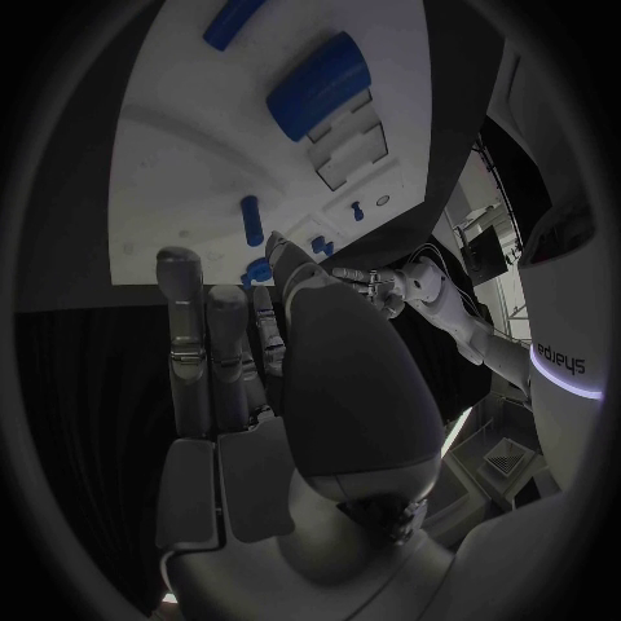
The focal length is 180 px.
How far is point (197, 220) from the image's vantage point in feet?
0.47

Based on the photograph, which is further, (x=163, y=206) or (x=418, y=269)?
(x=418, y=269)

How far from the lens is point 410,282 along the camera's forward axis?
38.3cm

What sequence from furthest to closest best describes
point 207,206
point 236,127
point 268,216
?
point 268,216
point 207,206
point 236,127

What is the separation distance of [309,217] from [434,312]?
403 mm

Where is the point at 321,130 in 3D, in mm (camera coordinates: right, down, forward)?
(12, -109, 106)

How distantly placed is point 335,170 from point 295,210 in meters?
0.07

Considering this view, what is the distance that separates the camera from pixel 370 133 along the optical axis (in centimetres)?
11.7

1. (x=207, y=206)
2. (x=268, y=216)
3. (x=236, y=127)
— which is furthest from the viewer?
(x=268, y=216)

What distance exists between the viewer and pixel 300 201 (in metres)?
0.19

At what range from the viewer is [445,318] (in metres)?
0.40

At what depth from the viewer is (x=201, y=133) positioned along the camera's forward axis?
7.8cm

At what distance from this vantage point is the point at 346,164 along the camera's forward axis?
0.15 meters

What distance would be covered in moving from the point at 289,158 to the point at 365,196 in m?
0.13

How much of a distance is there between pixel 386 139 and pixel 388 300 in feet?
1.00

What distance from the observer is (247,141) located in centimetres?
10.0

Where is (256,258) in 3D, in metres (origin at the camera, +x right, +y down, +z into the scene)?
(-0.081, -0.069, 0.277)

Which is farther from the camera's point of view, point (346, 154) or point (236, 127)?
point (346, 154)

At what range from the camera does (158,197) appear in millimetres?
96

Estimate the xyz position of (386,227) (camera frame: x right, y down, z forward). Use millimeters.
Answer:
(169, -140, 331)

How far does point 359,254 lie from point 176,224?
0.41 m

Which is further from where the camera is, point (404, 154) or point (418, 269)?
point (418, 269)

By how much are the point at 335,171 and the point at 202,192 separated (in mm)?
124
